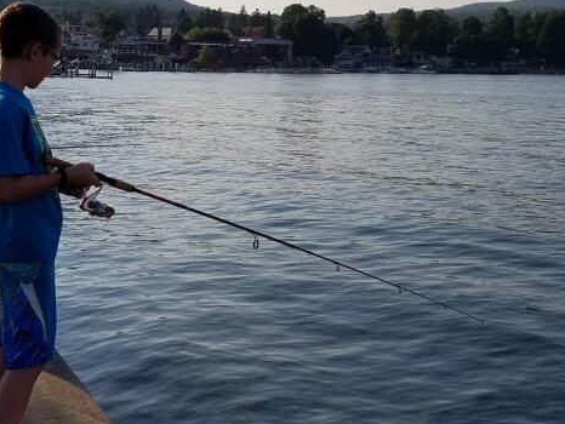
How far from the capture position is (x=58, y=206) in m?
3.62

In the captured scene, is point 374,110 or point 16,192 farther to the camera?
point 374,110

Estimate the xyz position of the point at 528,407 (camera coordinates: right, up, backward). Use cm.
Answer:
(187, -149, -777)

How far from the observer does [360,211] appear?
63.0 feet

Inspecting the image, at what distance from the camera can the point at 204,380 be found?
7.89m

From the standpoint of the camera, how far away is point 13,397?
11.5 feet

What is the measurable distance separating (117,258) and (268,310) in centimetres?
336

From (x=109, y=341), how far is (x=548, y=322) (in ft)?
15.5

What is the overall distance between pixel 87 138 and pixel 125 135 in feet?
12.2

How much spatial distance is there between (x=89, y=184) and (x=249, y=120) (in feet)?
158

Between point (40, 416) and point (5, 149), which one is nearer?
point (5, 149)

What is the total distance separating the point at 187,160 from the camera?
27728mm

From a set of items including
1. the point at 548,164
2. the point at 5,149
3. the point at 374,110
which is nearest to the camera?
the point at 5,149

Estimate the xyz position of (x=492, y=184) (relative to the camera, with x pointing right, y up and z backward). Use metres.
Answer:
(5.22, 0.70, -24.84)

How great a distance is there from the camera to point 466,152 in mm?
34678

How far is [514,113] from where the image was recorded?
65.7 metres

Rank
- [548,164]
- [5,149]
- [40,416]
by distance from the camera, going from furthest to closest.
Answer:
1. [548,164]
2. [40,416]
3. [5,149]

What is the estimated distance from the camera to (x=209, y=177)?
2354 cm

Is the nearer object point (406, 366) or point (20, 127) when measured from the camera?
point (20, 127)

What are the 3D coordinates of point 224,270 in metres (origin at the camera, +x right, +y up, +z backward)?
(-0.73, -0.74, -12.50)

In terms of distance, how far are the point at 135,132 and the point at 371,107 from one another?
3435 cm

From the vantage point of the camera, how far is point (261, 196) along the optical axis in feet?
66.3

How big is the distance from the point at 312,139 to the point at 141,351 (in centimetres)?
3019
